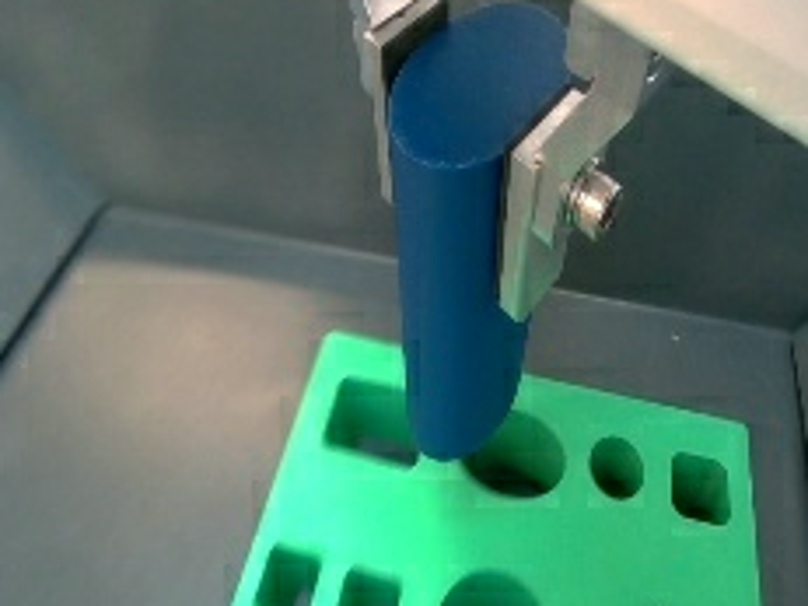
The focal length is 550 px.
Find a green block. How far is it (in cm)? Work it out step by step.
Pixel: (603, 544)
Edge pixels: (250, 562), (753, 562)
Span in the image = 753 - 250 = 503 px
True span: about 23.2 cm
Depth = focal length * true span / span in the image = 550 * 23.2 / 503 = 25.4 cm
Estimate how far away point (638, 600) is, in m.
0.240
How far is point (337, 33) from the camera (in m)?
0.335
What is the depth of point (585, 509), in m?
0.261
